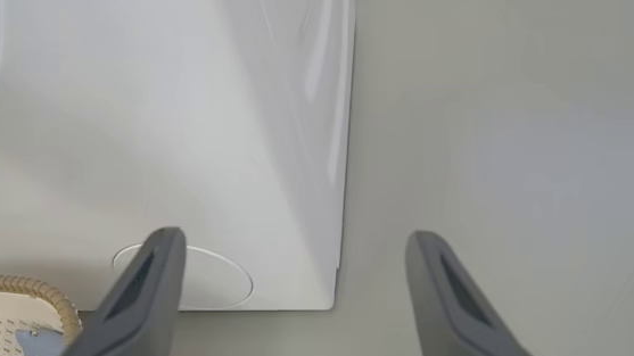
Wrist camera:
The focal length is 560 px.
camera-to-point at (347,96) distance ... 58.6 centimetres
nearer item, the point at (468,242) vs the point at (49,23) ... the point at (49,23)
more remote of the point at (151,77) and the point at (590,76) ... the point at (590,76)
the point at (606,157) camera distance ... 51.3 centimetres
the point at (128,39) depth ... 24.5 centimetres
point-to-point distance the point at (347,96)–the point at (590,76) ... 24.4 centimetres
